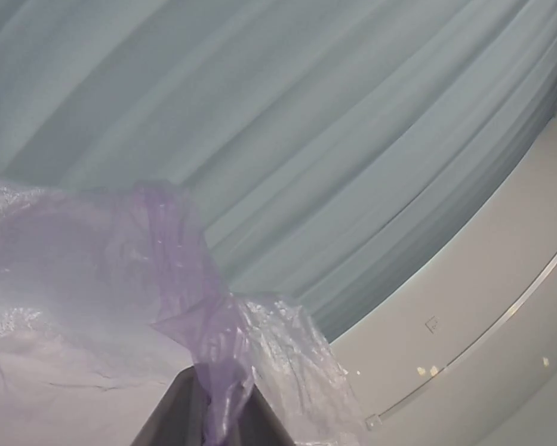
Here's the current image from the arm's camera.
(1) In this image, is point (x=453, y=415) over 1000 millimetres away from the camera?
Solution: yes
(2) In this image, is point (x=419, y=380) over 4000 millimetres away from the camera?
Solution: no
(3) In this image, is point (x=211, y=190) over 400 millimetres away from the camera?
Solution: yes
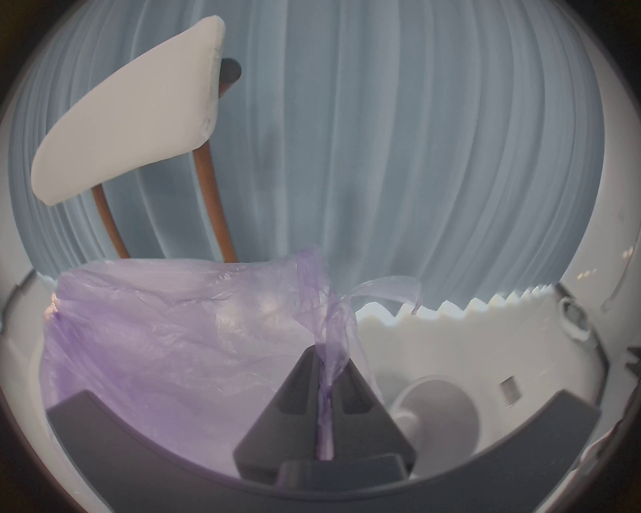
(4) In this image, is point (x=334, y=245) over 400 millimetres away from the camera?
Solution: yes
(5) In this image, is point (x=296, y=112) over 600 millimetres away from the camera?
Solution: no
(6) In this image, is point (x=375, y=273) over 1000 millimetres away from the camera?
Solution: no
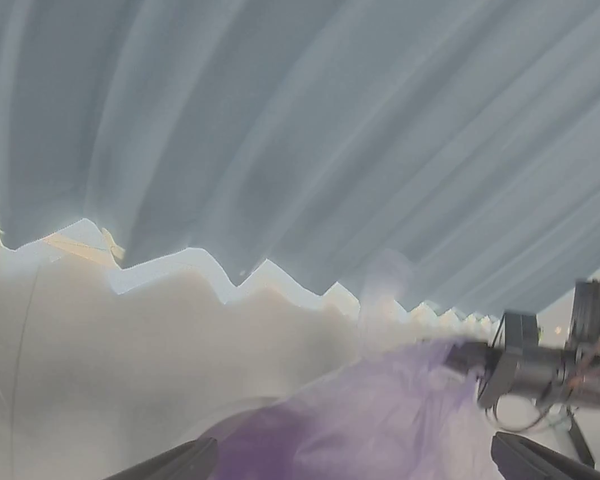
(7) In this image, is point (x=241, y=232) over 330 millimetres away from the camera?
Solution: yes
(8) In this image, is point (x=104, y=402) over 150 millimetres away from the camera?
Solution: yes
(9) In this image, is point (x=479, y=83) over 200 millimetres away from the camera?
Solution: yes
